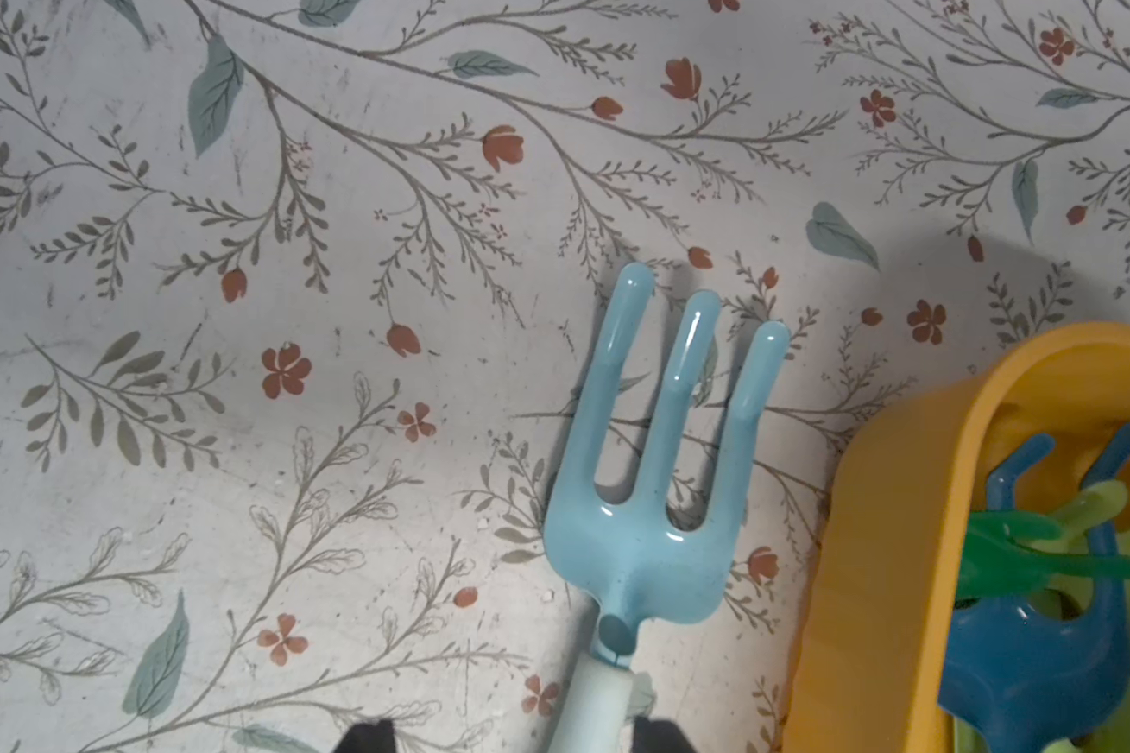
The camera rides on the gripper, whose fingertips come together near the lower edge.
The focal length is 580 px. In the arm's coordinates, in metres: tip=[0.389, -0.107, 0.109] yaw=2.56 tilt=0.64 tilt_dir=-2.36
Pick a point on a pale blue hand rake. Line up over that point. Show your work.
Pale blue hand rake: pixel (653, 567)
Going straight down, the gripper lands at: (462, 636)
Offset right in the image: about 0.061 m
Offset up in the image: about 0.021 m
Image right, in the arm's axes = (cos(yaw), sin(yaw)) = (cos(2.56), sin(2.56)) = (-0.836, 0.549)
Image up, in the arm's axes = (-sin(yaw), cos(yaw)) = (-0.549, -0.836)
Move = offset right * image right + offset up * image up = 0.061 * (-0.836, 0.549) + 0.021 * (-0.549, -0.836) = (-0.063, 0.016) m
Target = tip + move = (0.389, -0.107) + (-0.063, 0.016) = (0.326, -0.091) m
Length of the move = sqrt((-0.063)^2 + 0.016^2) = 0.065 m
Lined up before the move (within 0.02 m)? 0.065 >= 0.02, so no
